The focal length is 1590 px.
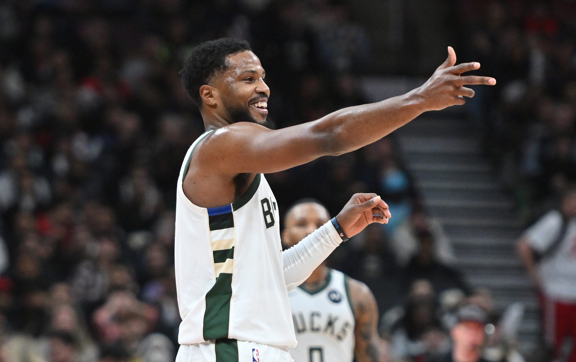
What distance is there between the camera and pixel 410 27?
3212 cm

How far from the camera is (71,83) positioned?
25000mm

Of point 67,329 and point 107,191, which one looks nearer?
point 67,329

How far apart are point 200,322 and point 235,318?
0.61 feet

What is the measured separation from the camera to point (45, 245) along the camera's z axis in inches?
835

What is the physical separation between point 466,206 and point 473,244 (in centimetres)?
138

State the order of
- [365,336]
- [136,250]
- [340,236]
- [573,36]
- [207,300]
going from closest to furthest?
[207,300], [340,236], [365,336], [136,250], [573,36]

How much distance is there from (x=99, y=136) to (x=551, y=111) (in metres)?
7.99

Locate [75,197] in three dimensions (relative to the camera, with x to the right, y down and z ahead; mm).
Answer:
(-3028, 239, 22687)

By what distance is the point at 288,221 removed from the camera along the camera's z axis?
40.4ft

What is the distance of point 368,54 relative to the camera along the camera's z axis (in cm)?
3194

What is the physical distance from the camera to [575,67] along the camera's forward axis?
2931cm

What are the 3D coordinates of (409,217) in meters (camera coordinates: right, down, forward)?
(1.84, 0.55, 24.05)

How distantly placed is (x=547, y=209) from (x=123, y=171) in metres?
6.67

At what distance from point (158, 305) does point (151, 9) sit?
9.87m

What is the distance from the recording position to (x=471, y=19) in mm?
32844

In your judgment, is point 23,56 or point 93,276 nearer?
point 93,276

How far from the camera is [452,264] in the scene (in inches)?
961

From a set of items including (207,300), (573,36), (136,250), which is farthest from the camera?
(573,36)

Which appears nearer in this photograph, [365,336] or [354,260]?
[365,336]

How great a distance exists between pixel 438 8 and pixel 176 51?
28.9 ft

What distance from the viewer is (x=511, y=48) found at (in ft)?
95.9

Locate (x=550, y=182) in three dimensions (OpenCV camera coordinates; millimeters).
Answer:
(4257, 22, 25859)
